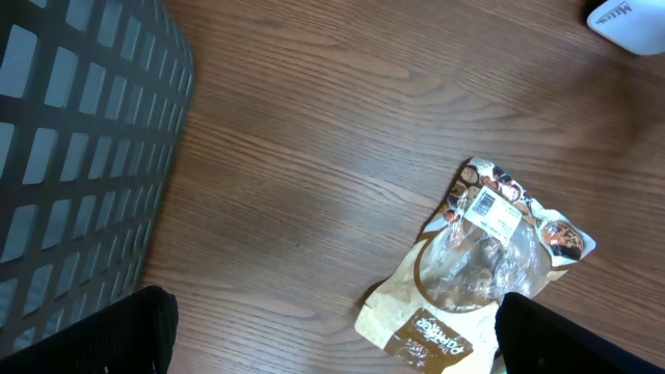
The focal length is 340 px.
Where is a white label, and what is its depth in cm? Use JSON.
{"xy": [493, 214], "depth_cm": 34.7}
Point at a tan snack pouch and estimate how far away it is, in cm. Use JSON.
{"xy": [500, 244], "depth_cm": 34.4}
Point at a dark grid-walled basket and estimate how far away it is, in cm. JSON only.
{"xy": [98, 72], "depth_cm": 18.0}
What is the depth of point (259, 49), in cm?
36.0
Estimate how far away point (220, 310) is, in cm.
37.5
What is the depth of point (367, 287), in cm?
37.9
